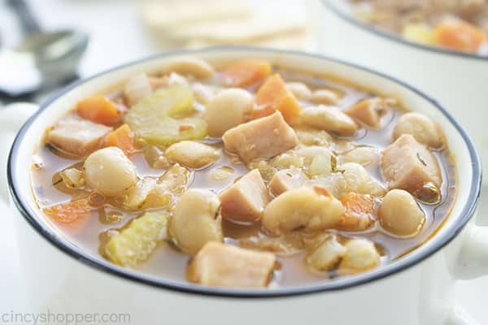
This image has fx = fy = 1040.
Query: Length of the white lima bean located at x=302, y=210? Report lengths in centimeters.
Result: 2.0 cm.
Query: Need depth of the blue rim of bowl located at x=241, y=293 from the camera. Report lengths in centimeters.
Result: 22.9 cm.
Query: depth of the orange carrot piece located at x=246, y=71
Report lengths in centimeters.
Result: 33.8 cm.
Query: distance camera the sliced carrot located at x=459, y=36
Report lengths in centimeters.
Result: 39.2 cm.
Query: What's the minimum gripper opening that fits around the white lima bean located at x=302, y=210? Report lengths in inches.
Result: 0.4 in.
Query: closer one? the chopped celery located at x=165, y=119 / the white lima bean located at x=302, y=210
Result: The white lima bean.
